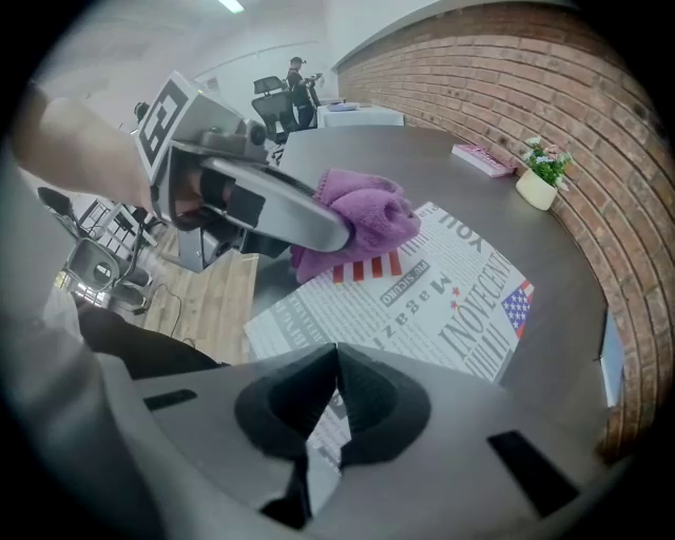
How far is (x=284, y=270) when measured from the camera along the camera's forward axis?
18.0cm

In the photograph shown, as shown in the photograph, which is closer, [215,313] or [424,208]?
[424,208]

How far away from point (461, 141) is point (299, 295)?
901 mm

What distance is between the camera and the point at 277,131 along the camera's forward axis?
5.491ft

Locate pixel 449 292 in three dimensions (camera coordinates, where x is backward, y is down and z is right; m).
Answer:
(-0.120, 0.023, 0.099)

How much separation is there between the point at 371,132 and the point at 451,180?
40.6cm

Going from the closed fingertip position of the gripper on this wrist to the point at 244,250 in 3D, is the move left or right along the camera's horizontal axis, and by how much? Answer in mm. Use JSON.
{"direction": "left", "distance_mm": 93}

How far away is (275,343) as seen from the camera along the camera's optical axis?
0.360 feet

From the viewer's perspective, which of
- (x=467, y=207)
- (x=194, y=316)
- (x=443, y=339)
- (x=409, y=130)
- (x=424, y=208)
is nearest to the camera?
(x=443, y=339)

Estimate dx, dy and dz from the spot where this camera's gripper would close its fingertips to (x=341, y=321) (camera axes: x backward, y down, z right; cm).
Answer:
(-1.0, -1.2, 1.1)

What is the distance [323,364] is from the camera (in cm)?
6.9

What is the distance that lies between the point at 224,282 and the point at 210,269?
0.24 m

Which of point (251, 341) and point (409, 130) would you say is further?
point (409, 130)

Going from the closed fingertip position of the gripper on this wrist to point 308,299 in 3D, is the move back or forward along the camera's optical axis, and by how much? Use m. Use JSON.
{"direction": "forward", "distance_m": 0.022}

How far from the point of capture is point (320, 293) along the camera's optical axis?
130mm

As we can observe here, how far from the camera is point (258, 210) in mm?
101

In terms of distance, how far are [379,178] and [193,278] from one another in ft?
5.29

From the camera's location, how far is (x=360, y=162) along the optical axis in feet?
1.09

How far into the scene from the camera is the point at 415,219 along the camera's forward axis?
12.0 cm

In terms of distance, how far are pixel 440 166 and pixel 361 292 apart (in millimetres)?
419

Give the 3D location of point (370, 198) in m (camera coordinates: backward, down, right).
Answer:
(-0.105, -0.047, 0.024)

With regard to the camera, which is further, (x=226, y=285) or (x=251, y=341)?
(x=226, y=285)

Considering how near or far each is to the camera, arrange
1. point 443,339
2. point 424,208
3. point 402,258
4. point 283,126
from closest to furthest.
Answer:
point 443,339
point 402,258
point 424,208
point 283,126

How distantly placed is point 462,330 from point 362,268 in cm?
9.9

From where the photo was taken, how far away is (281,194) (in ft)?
0.32

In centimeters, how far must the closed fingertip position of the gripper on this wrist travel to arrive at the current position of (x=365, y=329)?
3.0

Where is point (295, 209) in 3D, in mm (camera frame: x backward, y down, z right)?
(-103, -39, -27)
